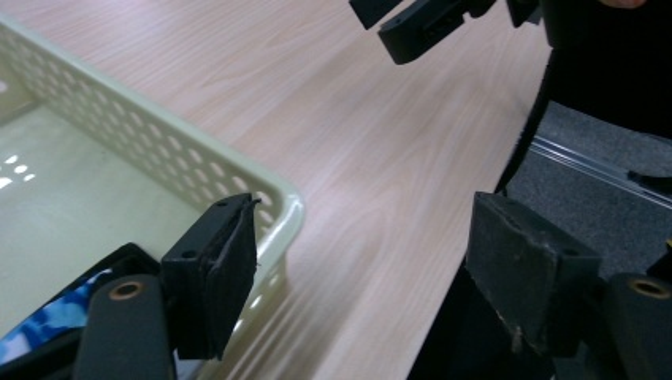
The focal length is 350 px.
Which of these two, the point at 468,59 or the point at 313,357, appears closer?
the point at 313,357

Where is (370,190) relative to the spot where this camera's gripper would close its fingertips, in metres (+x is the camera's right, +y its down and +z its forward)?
(0.016, -0.007, 0.142)

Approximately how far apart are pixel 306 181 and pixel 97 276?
0.457 feet

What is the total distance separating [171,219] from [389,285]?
0.491ft

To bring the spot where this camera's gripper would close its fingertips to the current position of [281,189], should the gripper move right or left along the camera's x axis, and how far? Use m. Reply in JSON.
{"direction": "left", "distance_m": 0.033}

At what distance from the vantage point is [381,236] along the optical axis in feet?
0.77

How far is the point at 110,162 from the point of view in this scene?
0.832 feet

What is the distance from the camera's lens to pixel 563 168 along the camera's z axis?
1.22 meters

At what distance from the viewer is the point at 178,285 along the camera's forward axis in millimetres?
67

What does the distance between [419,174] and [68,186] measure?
0.25 m

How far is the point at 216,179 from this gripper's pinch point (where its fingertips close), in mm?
100

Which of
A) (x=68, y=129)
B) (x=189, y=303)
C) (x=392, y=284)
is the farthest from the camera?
(x=68, y=129)

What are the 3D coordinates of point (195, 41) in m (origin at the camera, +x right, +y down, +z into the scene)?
(-0.143, -0.151, 0.347)

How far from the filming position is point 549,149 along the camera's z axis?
1.27 m

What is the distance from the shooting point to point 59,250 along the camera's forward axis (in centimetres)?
21.3

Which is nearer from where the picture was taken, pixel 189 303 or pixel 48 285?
pixel 189 303

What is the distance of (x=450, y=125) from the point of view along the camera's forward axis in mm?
302

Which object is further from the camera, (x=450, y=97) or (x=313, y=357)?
(x=450, y=97)

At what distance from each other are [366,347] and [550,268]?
0.15 m

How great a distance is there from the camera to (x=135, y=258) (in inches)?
7.81

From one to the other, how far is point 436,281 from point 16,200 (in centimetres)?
28.5

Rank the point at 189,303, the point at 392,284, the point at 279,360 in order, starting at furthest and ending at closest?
the point at 392,284 → the point at 279,360 → the point at 189,303

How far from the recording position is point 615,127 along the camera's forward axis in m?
1.38

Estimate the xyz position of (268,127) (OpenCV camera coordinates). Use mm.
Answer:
(-56, -52, 286)

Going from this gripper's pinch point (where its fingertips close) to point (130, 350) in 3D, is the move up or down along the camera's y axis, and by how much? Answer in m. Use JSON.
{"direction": "down", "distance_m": 0.017}

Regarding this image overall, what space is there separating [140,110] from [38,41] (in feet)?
0.30

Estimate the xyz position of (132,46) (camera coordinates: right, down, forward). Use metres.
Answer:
(-0.201, -0.142, 0.337)
